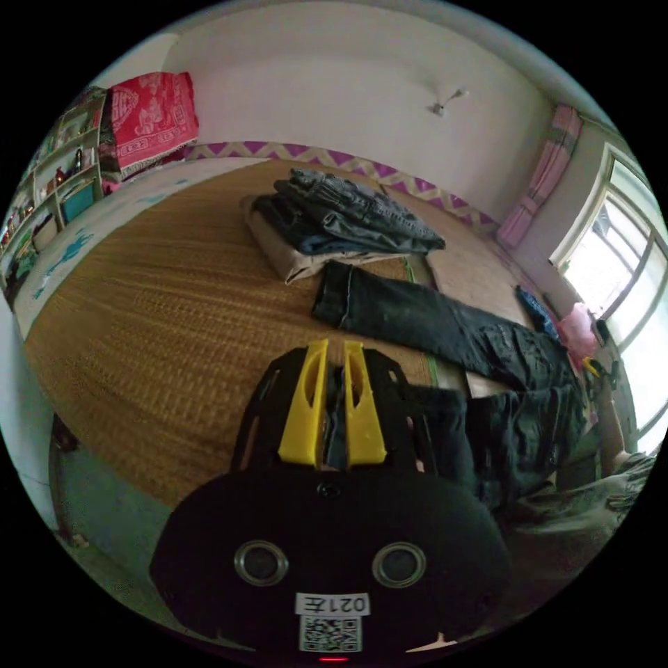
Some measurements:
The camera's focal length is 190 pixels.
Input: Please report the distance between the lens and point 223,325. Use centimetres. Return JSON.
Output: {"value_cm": 26.1}
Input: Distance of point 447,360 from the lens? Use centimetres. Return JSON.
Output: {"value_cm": 33.5}
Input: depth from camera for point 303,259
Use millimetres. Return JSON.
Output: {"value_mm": 320}
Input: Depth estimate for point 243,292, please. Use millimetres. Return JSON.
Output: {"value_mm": 304}
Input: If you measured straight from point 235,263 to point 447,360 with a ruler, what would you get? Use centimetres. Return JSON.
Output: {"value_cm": 44.9}
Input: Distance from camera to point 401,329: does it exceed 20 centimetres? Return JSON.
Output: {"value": true}
